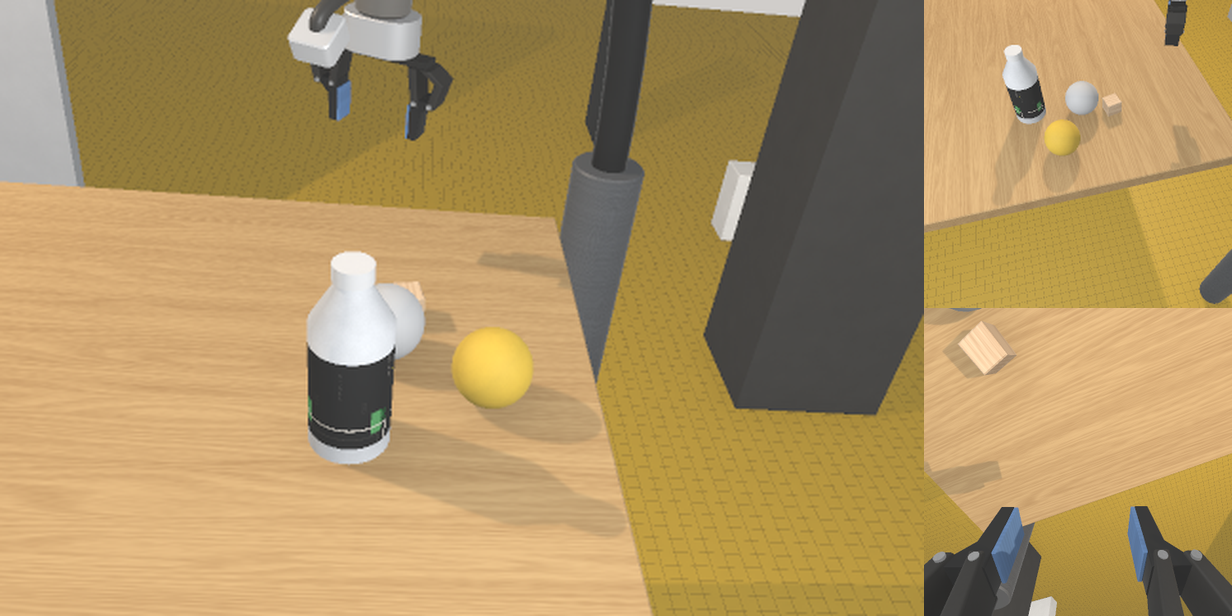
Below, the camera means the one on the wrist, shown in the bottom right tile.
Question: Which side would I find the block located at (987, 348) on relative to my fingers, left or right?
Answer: left

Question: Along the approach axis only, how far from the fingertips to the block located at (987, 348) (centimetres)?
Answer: 10.5

